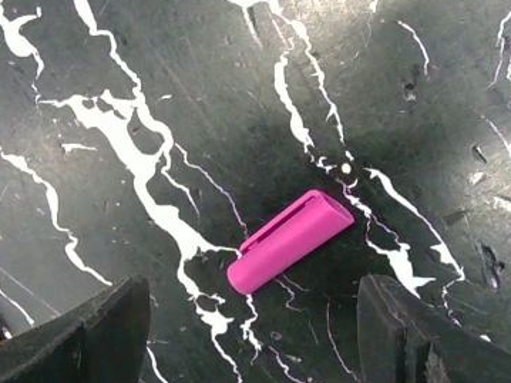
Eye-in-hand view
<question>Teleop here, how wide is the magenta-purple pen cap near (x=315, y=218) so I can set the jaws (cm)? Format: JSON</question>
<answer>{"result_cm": 1.4}</answer>
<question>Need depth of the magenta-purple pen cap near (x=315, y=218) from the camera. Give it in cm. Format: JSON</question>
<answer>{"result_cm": 16.0}</answer>
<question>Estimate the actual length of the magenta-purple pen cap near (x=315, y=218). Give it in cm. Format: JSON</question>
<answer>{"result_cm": 4.1}</answer>
